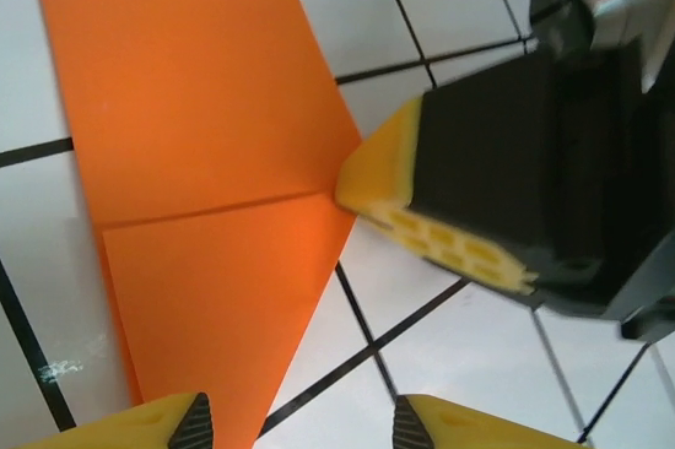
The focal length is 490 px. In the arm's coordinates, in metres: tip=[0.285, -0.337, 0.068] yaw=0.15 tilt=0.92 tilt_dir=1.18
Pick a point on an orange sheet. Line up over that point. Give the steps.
Orange sheet: pixel (215, 133)
Spot straight below the gripper: (190, 405)
Error right in the image ≈ 0.002 m
Error up in the image ≈ 0.087 m
Image right, in the arm's axes = (cos(yaw), sin(yaw)) = (cos(0.15), sin(0.15)) = (0.989, 0.149)
Image up, in the arm's axes = (-sin(yaw), cos(yaw)) = (-0.149, 0.989)
Move = error right · image right + error up · image up = 0.002 · (0.989, 0.149) + 0.087 · (-0.149, 0.989) = (-0.011, 0.086) m
Target = tip + move = (0.285, -0.337) + (-0.011, 0.086) = (0.274, -0.251) m
Distance to move = √((-0.011)² + 0.086²) = 0.087 m
Already lined up (within 0.02 m)? 0.087 ≥ 0.02, so no
